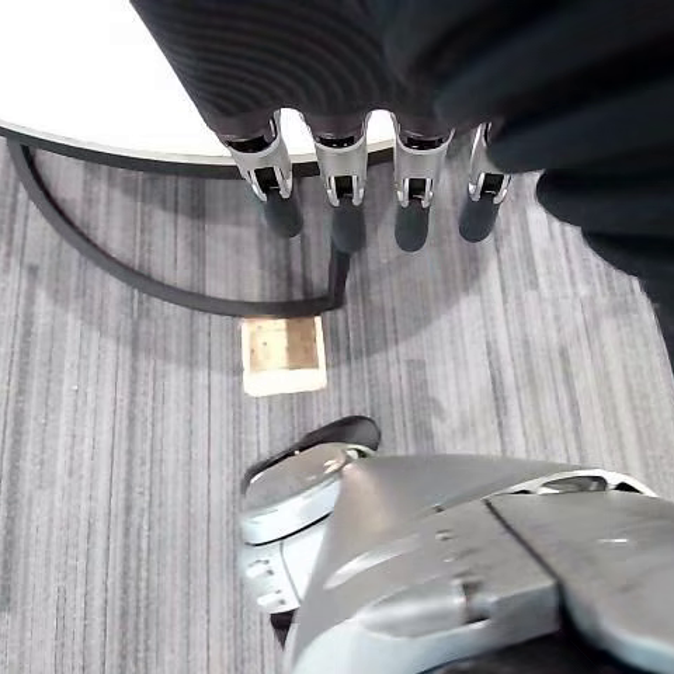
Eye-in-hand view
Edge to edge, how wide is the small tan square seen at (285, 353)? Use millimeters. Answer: 111
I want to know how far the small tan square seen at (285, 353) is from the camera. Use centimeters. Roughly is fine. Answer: 59
